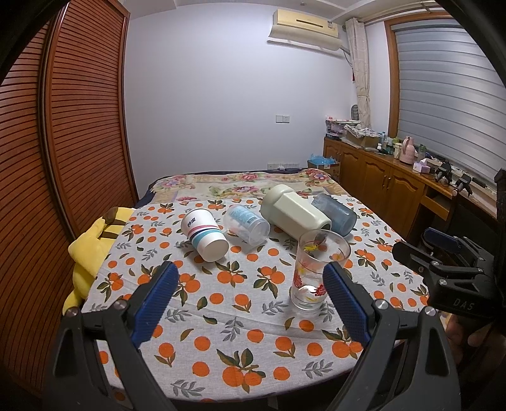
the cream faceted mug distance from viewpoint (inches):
14.2
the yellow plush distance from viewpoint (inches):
15.8
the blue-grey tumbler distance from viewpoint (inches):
15.4
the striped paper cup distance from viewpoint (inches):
12.3
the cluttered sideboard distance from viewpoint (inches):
49.1
